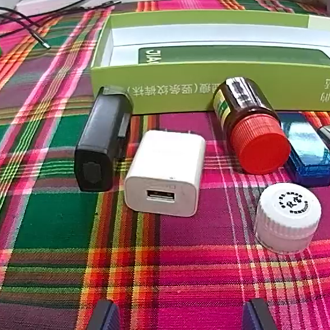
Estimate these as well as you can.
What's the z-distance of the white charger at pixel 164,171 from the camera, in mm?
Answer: 152 millimetres
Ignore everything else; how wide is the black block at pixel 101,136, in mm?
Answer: 20 millimetres
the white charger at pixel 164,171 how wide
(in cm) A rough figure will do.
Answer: 3 centimetres
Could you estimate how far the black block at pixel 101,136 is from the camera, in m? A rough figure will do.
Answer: 0.16 metres
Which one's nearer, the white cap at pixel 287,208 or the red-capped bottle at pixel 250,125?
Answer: the white cap
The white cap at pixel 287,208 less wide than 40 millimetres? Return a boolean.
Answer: true
